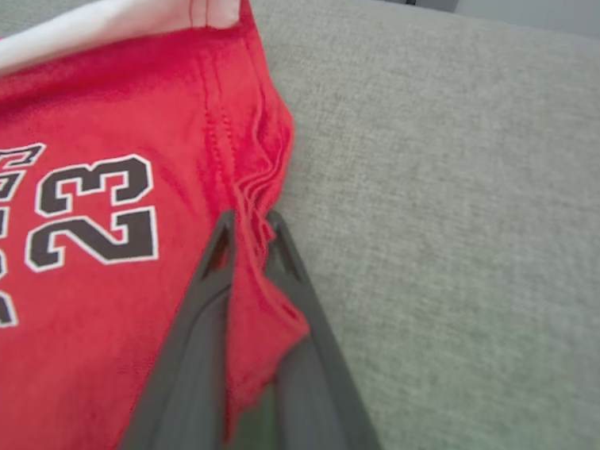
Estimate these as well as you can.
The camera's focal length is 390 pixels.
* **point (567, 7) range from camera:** 37.0cm
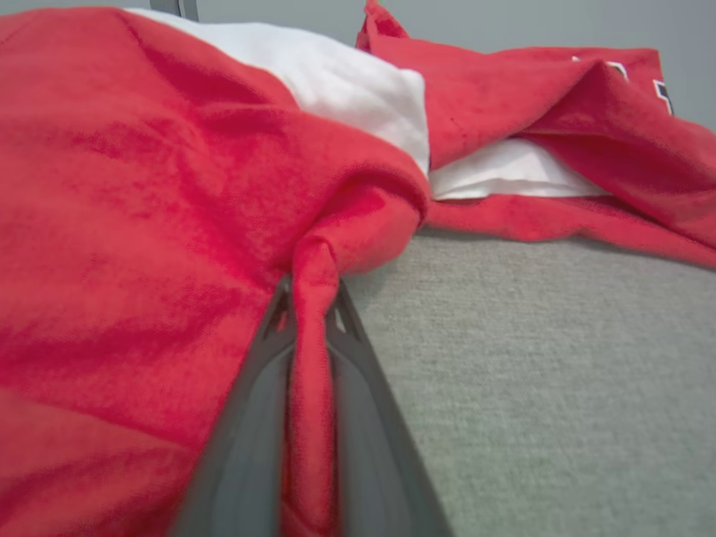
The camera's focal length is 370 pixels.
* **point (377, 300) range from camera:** 12.3cm
